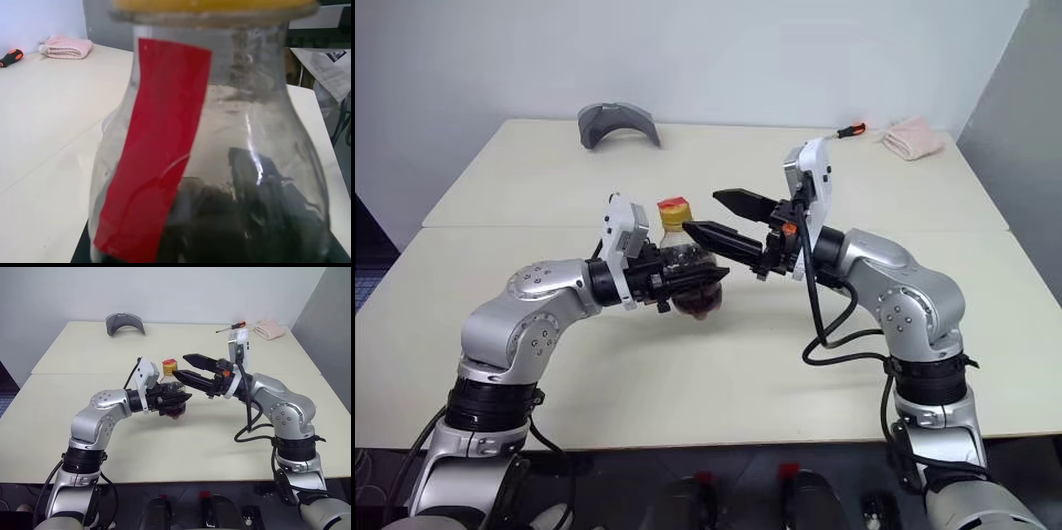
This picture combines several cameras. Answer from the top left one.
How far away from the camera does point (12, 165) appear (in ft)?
0.90

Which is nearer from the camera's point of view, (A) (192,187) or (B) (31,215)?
(A) (192,187)

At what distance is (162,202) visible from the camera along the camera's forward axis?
0.08 meters

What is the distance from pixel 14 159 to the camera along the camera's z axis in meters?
0.28

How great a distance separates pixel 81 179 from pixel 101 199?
206 mm

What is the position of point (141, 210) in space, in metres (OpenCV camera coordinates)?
(-0.012, 0.027, 0.076)

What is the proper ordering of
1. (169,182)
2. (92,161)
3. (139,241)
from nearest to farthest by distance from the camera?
1. (139,241)
2. (169,182)
3. (92,161)

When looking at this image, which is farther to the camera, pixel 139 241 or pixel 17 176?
pixel 17 176

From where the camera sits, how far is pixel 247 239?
67mm

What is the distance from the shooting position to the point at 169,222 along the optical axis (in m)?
0.07

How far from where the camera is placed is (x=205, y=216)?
0.238 ft

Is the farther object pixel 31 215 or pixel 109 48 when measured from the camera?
pixel 109 48

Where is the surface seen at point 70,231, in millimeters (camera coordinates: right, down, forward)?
(-105, 98, 214)

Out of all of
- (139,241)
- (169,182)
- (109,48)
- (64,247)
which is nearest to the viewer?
(139,241)

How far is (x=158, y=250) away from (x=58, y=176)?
247 mm

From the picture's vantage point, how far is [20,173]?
0.27 m

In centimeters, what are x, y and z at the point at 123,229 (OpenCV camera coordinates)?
(-1.8, 3.2, 7.1)

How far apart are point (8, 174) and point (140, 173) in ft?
0.83

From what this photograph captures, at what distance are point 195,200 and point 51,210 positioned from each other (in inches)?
8.45

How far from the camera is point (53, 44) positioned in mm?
600

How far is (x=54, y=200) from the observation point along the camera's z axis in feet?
0.79

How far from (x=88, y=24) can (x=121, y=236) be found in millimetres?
863

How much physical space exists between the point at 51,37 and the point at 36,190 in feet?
1.87
